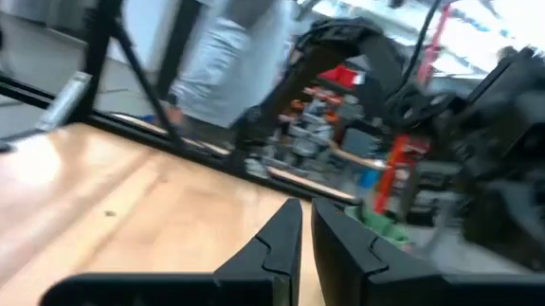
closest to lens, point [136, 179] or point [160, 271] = point [160, 271]
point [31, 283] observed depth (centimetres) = 27.8
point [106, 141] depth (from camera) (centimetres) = 63.3
